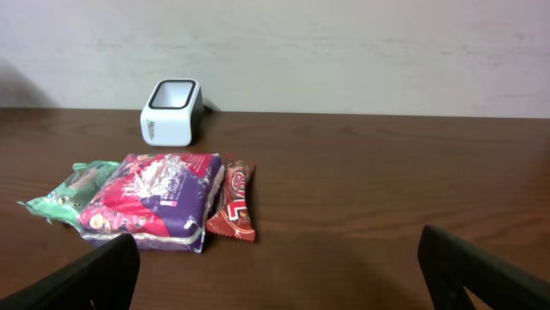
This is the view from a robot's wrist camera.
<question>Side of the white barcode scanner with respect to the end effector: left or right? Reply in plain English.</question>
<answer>Looks like left.</answer>
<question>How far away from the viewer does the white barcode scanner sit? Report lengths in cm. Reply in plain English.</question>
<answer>It's about 45.6 centimetres away.</answer>
